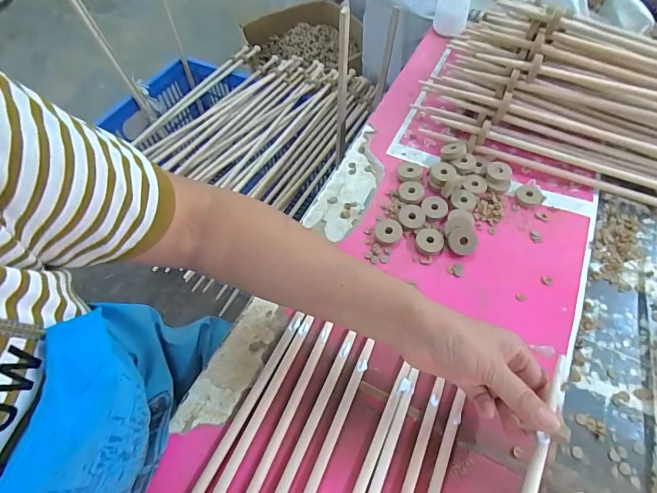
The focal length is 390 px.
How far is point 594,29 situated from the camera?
0.505 m

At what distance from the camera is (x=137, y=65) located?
1.696m

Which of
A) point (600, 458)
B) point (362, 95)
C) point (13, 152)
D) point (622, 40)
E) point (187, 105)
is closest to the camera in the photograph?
point (13, 152)

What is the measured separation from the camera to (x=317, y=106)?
3.298 feet

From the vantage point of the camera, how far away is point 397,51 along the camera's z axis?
0.915 m

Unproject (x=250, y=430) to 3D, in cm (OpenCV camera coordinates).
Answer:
(-7.5, 18.0, 39.3)

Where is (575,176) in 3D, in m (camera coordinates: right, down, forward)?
(0.347, -0.098, 0.524)

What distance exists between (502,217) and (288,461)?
387mm

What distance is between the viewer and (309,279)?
332mm

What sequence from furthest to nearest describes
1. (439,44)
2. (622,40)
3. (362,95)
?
(362,95), (439,44), (622,40)

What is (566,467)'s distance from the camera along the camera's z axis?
360 millimetres

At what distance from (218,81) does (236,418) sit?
3.291 ft

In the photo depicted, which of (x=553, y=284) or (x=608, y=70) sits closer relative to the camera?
(x=553, y=284)

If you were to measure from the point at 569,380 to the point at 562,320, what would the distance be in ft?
0.213

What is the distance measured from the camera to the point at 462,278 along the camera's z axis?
46.7cm

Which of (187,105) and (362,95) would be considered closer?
(362,95)

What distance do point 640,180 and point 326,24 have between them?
4.245 ft

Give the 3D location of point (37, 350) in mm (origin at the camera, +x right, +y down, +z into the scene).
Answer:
(-150, 54, 218)

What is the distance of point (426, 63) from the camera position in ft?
2.293

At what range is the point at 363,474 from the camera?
36.9 centimetres

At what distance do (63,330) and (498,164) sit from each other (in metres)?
0.519

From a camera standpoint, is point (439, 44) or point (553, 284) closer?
point (553, 284)

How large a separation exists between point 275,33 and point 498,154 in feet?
3.851
